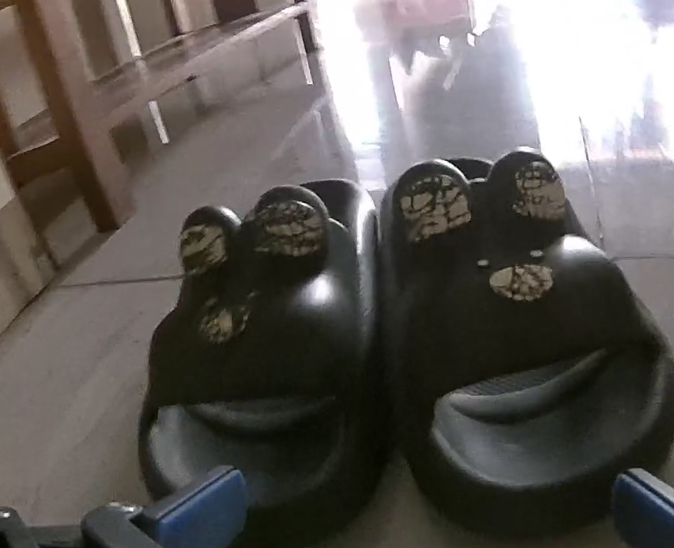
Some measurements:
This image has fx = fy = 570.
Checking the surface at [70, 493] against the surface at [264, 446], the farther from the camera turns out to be the surface at [70, 493].
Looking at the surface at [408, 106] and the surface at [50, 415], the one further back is the surface at [408, 106].
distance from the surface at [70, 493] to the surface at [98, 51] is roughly 88.3 cm
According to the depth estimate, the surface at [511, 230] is 18.8 cm from the camera.
